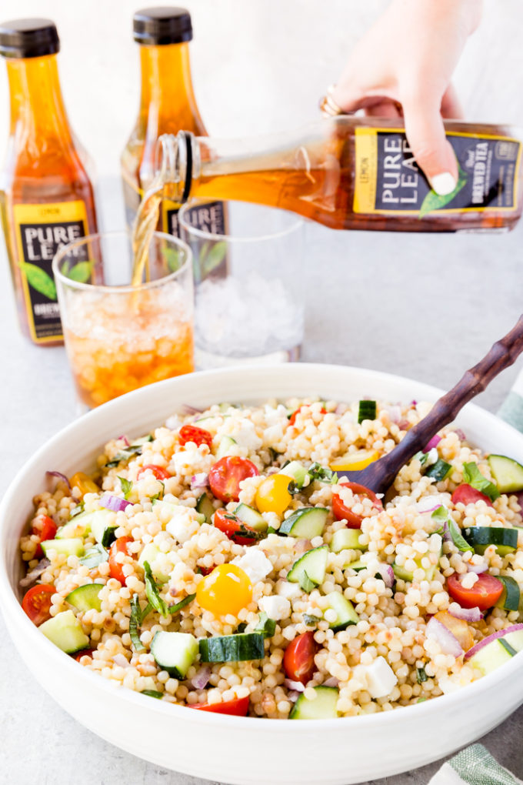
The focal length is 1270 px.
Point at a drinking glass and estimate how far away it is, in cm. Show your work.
Location: (124, 313)
Edge pixels: (123, 232), (124, 392)
Apparent span = √((124 - 123)² + (392 - 232)²) = 160 px
Real span ≈ 10.0 cm
Distance from the camera = focal length × real span / apparent span = 1270 × 10.0 / 160 = 79.4 cm
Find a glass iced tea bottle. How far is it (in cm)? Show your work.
Location: (164, 111)
Edge pixels: (161, 8), (167, 232)
Apparent span = √((167 - 161)² + (232 - 8)²) = 224 px
Real span ≈ 15.1 cm
Distance from the camera = focal length × real span / apparent span = 1270 × 15.1 / 224 = 85.6 cm
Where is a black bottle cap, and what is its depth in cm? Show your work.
Location: (162, 25)
Edge pixels: (132, 26), (191, 25)
Apparent span = √((191 - 132)² + (26 - 25)²) = 59 px
Real span ≈ 3.8 cm
Distance from the camera = focal length × real span / apparent span = 1270 × 3.8 / 59 = 81.8 cm
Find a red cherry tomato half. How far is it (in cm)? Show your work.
Location: (226, 706)
Edge pixels: (189, 707), (248, 706)
Apparent span = √((248 - 189)² + (707 - 706)²) = 59 px
Real span ≈ 2.6 cm
Distance from the camera = focal length × real span / apparent span = 1270 × 2.6 / 59 = 56.0 cm
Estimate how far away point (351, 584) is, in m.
0.590
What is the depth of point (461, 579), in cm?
60.6
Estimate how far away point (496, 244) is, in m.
1.055
